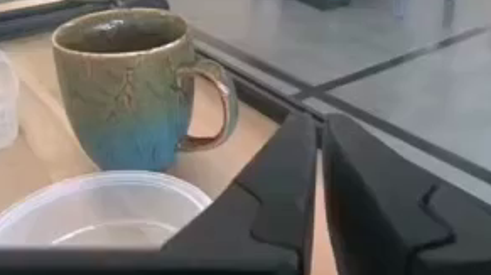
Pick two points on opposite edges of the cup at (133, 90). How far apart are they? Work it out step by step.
Physical size ≈ 11.6 cm
Opposite edges: (66, 107), (222, 68)
Apparent size = √((222 − 66)² + (107 − 68)²) = 161 px
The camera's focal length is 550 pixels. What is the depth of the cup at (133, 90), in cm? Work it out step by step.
Depth = focal length × physical size / apparent size = 550 × 11.6 / 161 = 39.6 cm
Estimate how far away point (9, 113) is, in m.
0.47
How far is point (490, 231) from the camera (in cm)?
6.3
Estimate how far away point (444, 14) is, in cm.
363.6
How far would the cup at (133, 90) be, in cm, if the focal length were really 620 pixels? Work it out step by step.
Depth = focal length × physical size / apparent size = 620 × 11.6 / 161 = 44.7 cm
